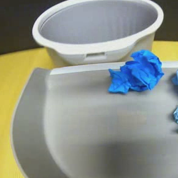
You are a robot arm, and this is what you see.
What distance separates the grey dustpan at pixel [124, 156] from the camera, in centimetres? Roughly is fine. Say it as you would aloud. Fifteen centimetres
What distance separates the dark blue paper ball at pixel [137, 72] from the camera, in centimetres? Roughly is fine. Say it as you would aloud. Seventeen centimetres
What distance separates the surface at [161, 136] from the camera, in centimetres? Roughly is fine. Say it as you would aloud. Fifteen centimetres
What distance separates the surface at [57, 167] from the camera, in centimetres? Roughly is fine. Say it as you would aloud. Fifteen centimetres
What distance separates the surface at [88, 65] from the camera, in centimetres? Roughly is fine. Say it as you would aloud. Twenty centimetres
